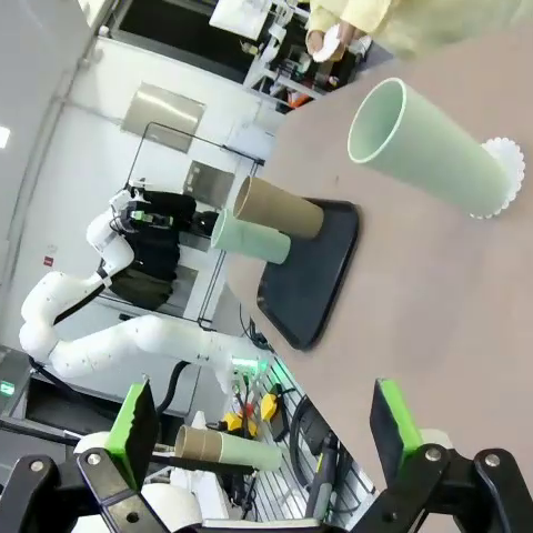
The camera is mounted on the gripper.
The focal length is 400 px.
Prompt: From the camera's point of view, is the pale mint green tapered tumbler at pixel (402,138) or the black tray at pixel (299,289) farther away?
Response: The black tray, by depth.

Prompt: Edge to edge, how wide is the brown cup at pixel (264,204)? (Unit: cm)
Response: Approximately 6.9 centimetres.

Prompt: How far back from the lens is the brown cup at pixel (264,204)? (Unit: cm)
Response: 69.5 centimetres, roughly.

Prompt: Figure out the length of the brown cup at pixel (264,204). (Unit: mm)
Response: My estimate is 166 millimetres.

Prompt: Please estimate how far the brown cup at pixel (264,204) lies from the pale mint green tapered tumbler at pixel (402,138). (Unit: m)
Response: Around 0.414 metres.

